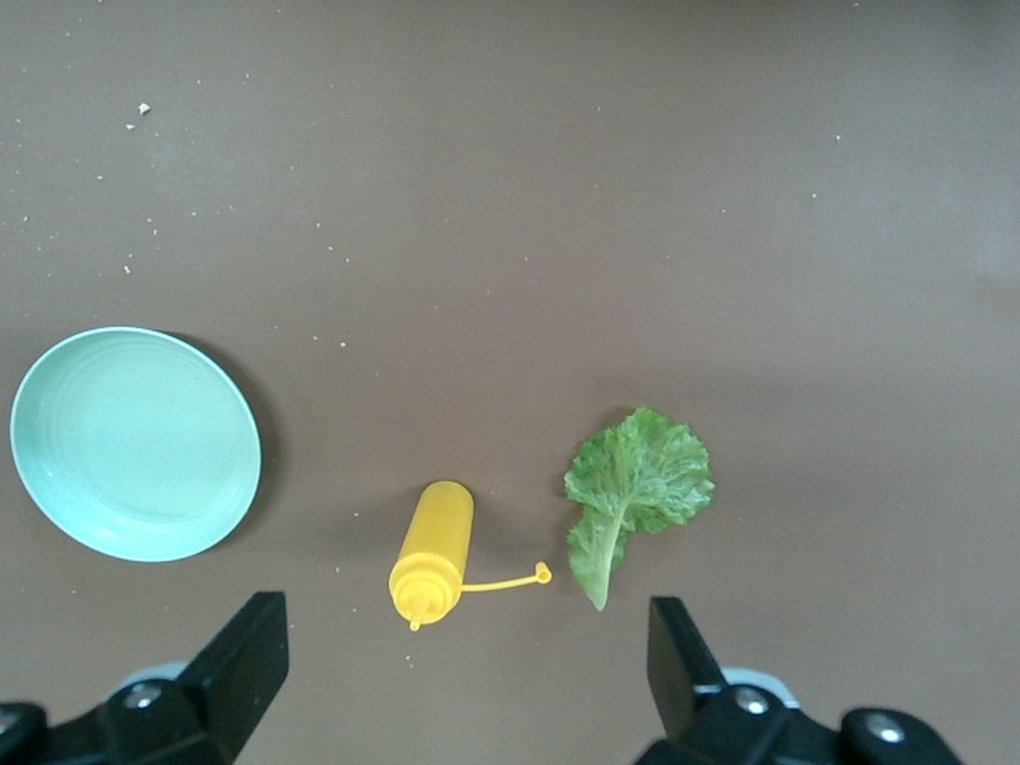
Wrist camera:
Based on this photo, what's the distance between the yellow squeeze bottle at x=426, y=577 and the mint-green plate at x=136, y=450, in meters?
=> ~0.301 meters
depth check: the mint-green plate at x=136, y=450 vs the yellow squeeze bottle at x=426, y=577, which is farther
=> It would be the mint-green plate.
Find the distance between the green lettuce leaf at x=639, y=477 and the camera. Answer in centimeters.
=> About 51.4 centimeters.
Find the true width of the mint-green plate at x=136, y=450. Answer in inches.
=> Looks like 7.8 inches.
